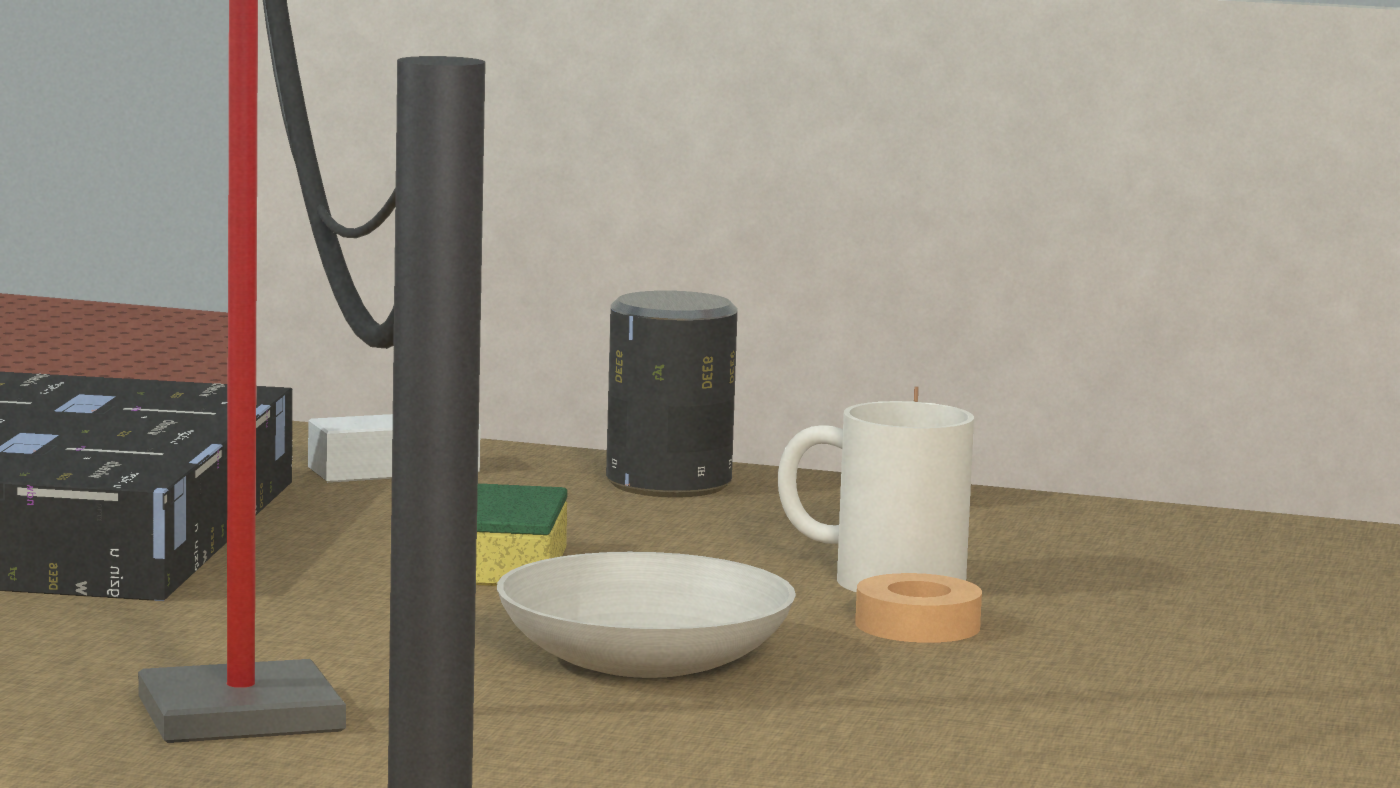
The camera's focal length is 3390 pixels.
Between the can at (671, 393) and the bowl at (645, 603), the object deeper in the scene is the can.
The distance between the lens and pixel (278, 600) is 5.6ft.
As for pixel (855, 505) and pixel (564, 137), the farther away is pixel (564, 137).
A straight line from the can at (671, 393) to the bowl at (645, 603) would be 0.9ft long.
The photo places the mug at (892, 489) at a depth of 5.7ft.
